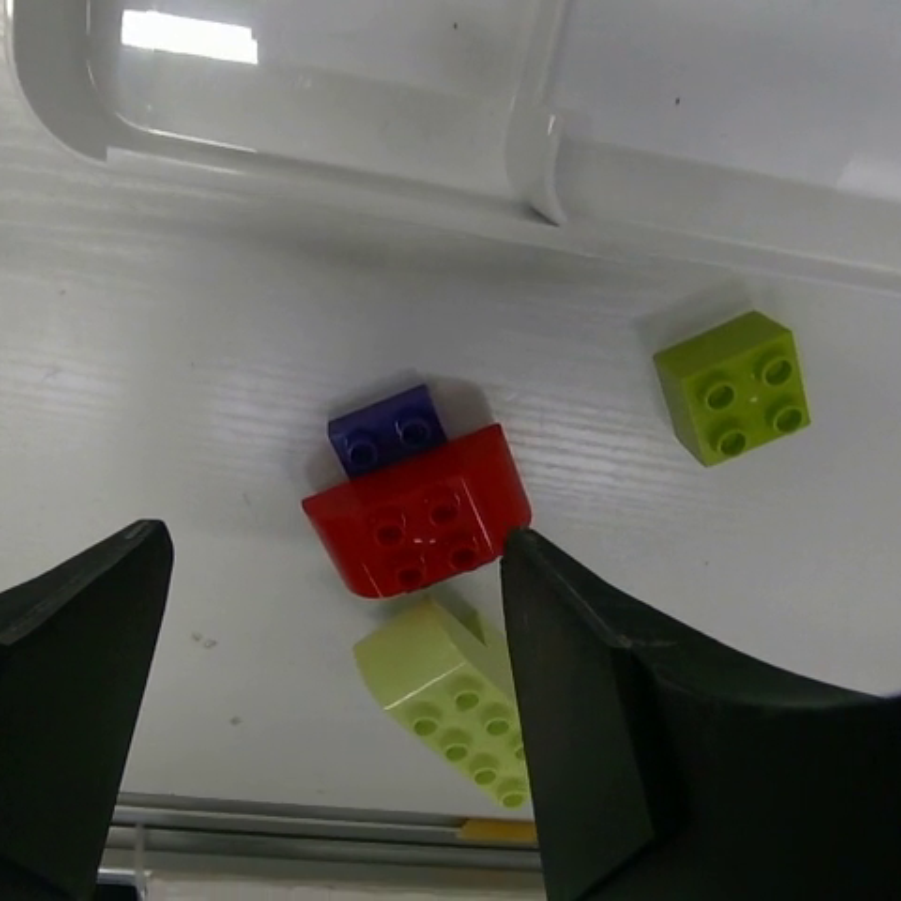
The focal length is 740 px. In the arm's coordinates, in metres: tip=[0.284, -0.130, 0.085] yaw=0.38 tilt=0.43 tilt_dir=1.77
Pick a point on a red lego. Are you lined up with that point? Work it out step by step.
Red lego: pixel (404, 526)
Where the gripper would land: (316, 400)
Error right in the picture ≈ 0.023 m
Error up in the picture ≈ -0.026 m
Picture right, in the arm's axes = (cos(yaw), sin(yaw)) = (cos(0.38), sin(0.38)) = (0.929, 0.371)
Picture up, in the arm's axes = (-sin(yaw), cos(yaw)) = (-0.371, 0.929)
Move = error right · picture right + error up · picture up = 0.023 · (0.929, 0.371) + (-0.026) · (-0.371, 0.929) = (0.031, -0.016) m
New position = tip + move = (0.284, -0.130) + (0.031, -0.016) = (0.315, -0.146) m
Distance to move = √(0.031² + (-0.016)²) = 0.035 m
Lined up (within 0.02 m)? 0.035 ≥ 0.02, so no
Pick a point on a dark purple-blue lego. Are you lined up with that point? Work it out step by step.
Dark purple-blue lego: pixel (391, 430)
Where the gripper would land: (316, 400)
Error right in the picture ≈ 0.021 m
Error up in the picture ≈ -0.006 m
Picture right, in the arm's axes = (cos(yaw), sin(yaw)) = (cos(0.38), sin(0.38)) = (0.929, 0.371)
Picture up, in the arm's axes = (-sin(yaw), cos(yaw)) = (-0.371, 0.929)
Move = error right · picture right + error up · picture up = 0.021 · (0.929, 0.371) + (-0.006) · (-0.371, 0.929) = (0.022, 0.002) m
New position = tip + move = (0.284, -0.130) + (0.022, 0.002) = (0.306, -0.128) m
Distance to move = √(0.022² + 0.002²) = 0.022 m
Lined up (within 0.02 m)? 0.022 ≥ 0.02, so no
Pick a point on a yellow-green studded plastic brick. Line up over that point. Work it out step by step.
Yellow-green studded plastic brick: pixel (729, 380)
Where the gripper would land: (316, 400)
Error right in the picture ≈ 0.110 m
Error up in the picture ≈ 0.012 m
Picture right, in the arm's axes = (cos(yaw), sin(yaw)) = (cos(0.38), sin(0.38)) = (0.929, 0.371)
Picture up, in the arm's axes = (-sin(yaw), cos(yaw)) = (-0.371, 0.929)
Move = error right · picture right + error up · picture up = 0.110 · (0.929, 0.371) + 0.012 · (-0.371, 0.929) = (0.098, 0.052) m
New position = tip + move = (0.284, -0.130) + (0.098, 0.052) = (0.382, -0.078) m
Distance to move = √(0.098² + 0.052²) = 0.111 m
Already lined up (within 0.02 m)? 0.111 ≥ 0.02, so no
